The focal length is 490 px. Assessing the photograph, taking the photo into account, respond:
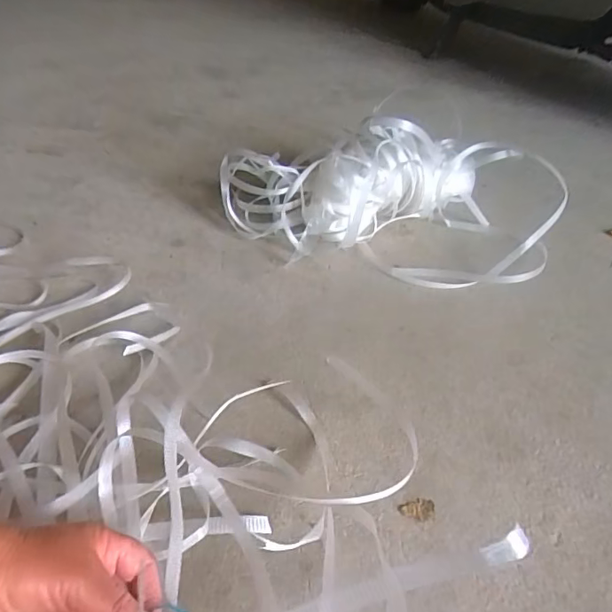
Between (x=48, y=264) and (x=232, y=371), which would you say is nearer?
(x=232, y=371)

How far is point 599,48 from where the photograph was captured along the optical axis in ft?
3.886

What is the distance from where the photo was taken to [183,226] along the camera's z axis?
0.706 meters

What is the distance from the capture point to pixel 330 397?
492 millimetres

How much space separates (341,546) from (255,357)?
0.689ft

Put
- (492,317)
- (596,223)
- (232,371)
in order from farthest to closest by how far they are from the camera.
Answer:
(596,223) > (492,317) > (232,371)

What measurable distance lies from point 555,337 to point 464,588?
0.326 m

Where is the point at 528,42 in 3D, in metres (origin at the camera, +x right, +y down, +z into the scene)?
(0.598, -0.710, 1.327)

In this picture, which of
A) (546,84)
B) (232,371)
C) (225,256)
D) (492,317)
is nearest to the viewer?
(232,371)

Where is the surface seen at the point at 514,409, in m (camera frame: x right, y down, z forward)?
(0.208, 0.103, 0.492)

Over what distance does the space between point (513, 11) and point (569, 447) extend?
52.08 inches

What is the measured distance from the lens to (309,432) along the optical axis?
45.4 centimetres

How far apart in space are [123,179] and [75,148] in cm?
20.0

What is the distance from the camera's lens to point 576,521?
41.2 cm

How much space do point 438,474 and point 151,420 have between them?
26.0cm

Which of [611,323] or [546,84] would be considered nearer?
[611,323]

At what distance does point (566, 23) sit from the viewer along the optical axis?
4.057ft

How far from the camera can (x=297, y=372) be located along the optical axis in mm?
510

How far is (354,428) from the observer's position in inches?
18.28

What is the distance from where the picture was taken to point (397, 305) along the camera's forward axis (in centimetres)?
59.1

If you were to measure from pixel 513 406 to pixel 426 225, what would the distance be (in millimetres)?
336

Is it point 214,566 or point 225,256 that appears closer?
point 214,566

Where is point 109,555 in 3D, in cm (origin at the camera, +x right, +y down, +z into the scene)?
(-12.4, 15.8, 31.2)
